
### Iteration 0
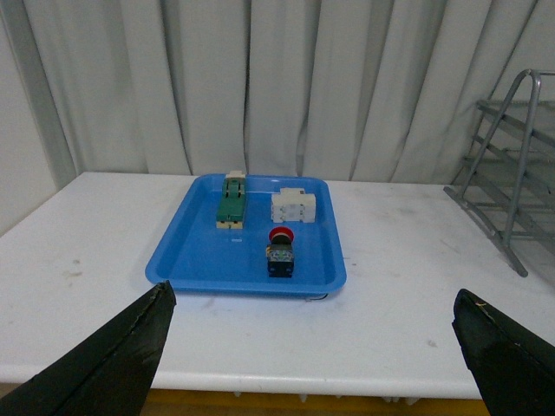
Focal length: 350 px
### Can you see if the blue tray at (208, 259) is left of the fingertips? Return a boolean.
true

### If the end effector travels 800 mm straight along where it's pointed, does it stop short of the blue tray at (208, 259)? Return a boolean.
false


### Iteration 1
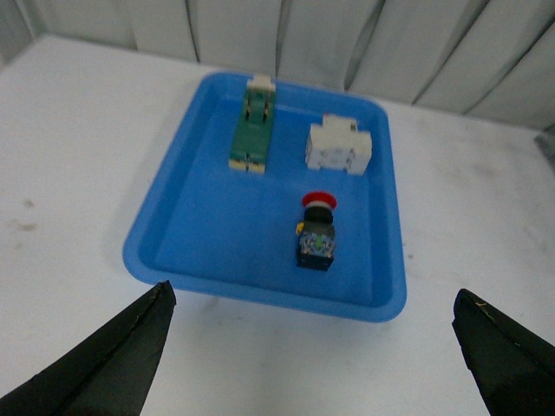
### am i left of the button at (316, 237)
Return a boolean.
true

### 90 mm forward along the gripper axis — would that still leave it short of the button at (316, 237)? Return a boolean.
true

